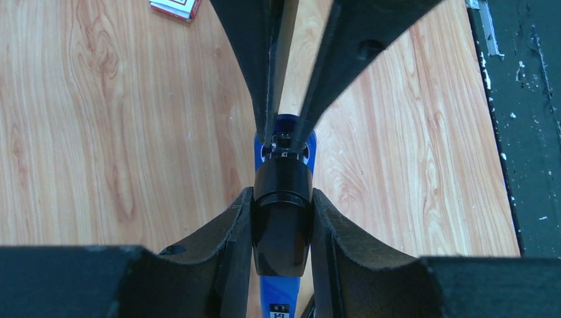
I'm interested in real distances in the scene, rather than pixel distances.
point x=391, y=191 ↔ point x=249, y=116 distance ... 0.152 m
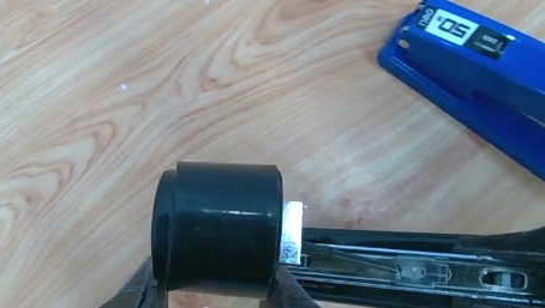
point x=97, y=197 ↔ point x=244, y=263 distance ... 0.157 m
